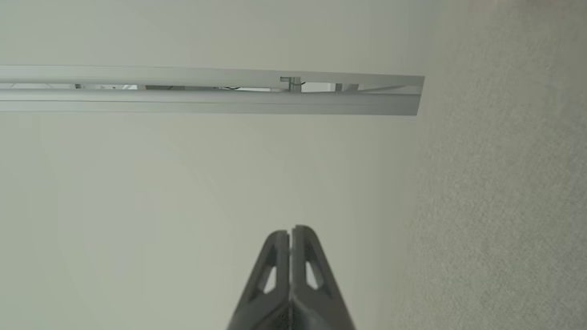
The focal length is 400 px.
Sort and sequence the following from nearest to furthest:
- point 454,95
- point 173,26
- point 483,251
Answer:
1. point 483,251
2. point 454,95
3. point 173,26

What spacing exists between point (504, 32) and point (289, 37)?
443mm

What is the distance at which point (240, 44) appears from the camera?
668mm

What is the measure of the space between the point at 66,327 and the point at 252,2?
85.4cm

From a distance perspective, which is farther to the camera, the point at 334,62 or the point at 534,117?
the point at 334,62

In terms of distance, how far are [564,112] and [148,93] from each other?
64.2 centimetres

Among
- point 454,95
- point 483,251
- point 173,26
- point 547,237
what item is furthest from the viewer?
point 173,26

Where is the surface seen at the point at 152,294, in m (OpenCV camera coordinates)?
(-0.323, 0.296, 0.870)

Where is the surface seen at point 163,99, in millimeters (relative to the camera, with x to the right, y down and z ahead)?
(-228, -113, 702)

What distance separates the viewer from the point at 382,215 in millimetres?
780

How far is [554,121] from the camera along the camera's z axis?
0.664 feet

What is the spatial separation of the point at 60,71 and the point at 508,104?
70.1 cm

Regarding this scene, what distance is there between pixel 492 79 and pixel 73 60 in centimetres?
66.2

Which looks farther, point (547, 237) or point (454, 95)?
point (454, 95)

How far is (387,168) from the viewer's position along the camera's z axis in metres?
0.74

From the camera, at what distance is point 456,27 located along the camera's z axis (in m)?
0.34

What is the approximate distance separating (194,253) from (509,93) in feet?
2.35

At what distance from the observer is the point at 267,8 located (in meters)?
0.65

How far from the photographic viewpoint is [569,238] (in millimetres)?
182

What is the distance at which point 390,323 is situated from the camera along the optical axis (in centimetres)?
41.8

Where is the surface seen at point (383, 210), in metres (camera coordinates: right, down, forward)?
(0.178, 0.090, 0.776)

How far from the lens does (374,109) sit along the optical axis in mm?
705

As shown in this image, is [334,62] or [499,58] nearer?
[499,58]
